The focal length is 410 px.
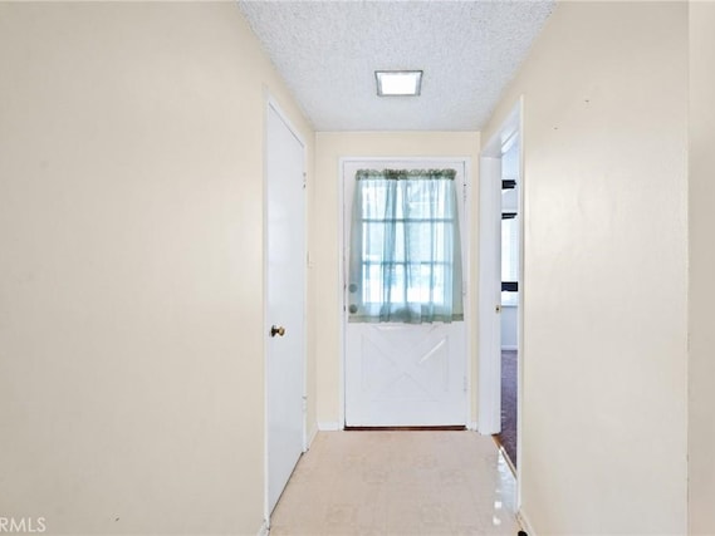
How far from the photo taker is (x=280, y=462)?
2.29 meters

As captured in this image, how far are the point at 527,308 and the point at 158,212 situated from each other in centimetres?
164

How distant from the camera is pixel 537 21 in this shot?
1703mm

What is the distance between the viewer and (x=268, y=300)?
2035 mm

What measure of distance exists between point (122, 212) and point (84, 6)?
0.43 metres

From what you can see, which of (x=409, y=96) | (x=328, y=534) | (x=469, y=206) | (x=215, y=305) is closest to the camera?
(x=215, y=305)

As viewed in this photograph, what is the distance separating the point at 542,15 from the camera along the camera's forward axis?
1662 millimetres

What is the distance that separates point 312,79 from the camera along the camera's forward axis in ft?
7.46

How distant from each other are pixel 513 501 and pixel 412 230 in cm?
186

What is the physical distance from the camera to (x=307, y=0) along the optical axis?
5.24 ft

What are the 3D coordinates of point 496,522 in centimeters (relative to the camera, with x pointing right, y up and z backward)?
(70, -127, -203)

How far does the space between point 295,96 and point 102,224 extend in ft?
6.06

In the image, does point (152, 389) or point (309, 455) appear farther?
point (309, 455)

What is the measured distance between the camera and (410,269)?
3.15 m

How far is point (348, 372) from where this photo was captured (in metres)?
3.28

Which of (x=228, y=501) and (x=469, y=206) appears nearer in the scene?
(x=228, y=501)

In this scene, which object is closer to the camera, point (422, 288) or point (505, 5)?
point (505, 5)

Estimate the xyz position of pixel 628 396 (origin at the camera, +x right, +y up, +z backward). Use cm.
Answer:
(76, -36, -113)

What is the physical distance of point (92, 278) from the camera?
2.95 feet

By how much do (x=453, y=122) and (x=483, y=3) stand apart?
4.46 feet

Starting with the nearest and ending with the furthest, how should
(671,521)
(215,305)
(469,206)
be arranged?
(671,521), (215,305), (469,206)

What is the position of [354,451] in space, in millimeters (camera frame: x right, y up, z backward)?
(-15, -1269, -2855)

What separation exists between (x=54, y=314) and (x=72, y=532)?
45cm
